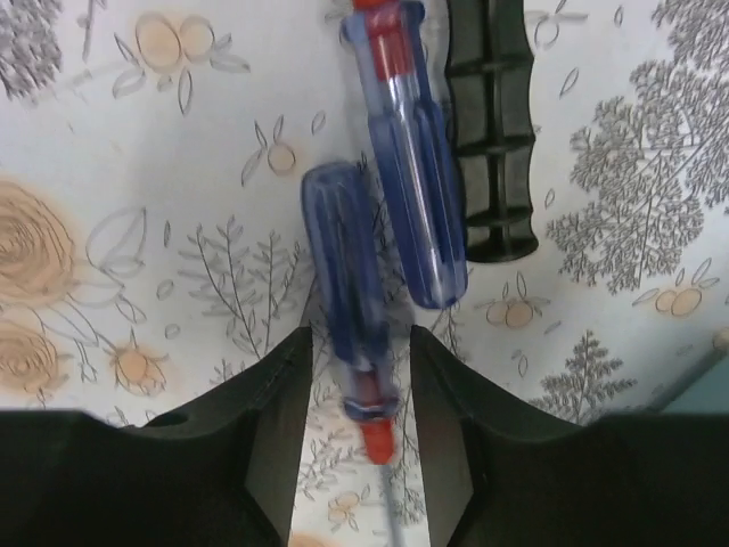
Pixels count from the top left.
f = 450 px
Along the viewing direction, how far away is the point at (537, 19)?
Roughly 11.7 cm.
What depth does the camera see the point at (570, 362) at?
Roughly 16.3 cm.
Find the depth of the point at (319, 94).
Roughly 12.2 cm.
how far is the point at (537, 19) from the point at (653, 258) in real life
Roughly 8.5 cm.
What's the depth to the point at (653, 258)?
Roughly 14.8 cm.
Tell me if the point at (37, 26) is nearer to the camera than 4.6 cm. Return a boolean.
False
